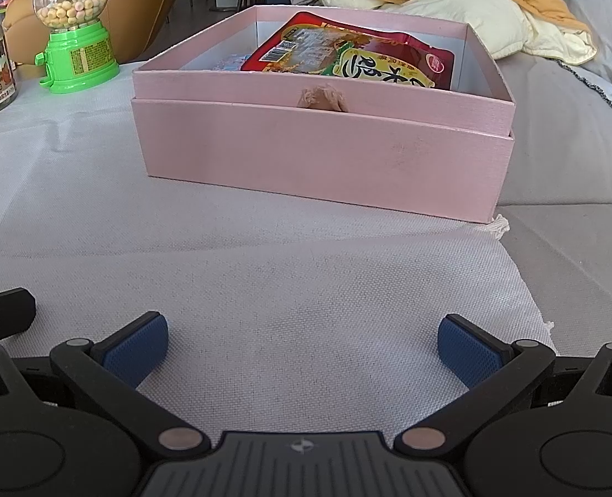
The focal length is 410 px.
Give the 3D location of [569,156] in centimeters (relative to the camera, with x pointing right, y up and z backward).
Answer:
(33.4, 11.1, -43.4)

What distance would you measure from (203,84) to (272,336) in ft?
0.408

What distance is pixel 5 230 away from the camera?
0.193 m

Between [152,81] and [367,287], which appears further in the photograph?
[152,81]

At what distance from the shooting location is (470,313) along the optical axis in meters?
0.158

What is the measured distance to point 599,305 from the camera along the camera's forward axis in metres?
0.250

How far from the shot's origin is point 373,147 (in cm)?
18.6

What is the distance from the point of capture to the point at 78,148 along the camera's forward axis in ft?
0.858

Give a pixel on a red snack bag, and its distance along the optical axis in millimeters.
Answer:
(345, 55), 234 millimeters

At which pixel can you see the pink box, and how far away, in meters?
(323, 157), 0.196 meters

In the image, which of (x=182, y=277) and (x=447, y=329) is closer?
(x=447, y=329)

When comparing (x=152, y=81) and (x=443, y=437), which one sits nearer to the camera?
(x=443, y=437)

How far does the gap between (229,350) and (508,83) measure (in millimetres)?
622

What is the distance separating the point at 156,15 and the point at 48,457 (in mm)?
1709

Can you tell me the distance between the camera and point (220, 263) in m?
0.180

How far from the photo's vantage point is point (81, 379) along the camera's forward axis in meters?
0.068

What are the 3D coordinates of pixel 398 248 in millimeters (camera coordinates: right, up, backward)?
(42, 0, -186)

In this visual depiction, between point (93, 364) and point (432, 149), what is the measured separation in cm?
16.2

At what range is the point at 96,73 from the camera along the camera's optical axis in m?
0.365
